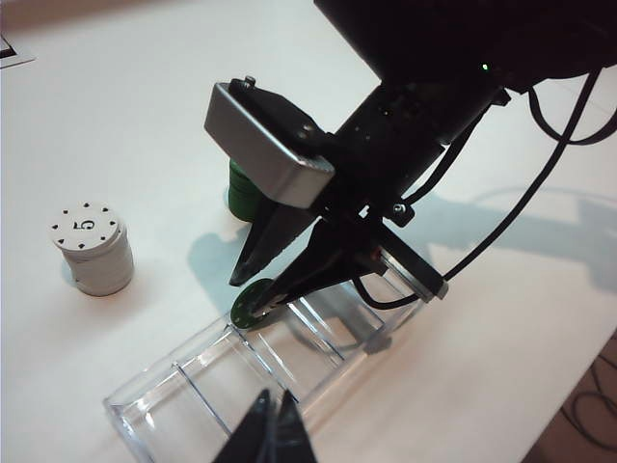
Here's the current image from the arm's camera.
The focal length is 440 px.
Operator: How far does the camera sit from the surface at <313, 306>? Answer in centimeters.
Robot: 31.7
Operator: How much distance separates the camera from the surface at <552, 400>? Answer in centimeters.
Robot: 30.0
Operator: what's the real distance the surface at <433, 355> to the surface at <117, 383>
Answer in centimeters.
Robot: 20.6
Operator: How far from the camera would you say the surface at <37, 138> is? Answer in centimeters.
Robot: 37.9
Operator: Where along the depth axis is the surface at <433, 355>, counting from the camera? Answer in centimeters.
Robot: 30.8
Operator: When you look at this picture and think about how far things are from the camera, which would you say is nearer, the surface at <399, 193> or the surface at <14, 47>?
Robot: surface at <399, 193>
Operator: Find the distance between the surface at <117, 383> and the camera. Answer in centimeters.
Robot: 26.5
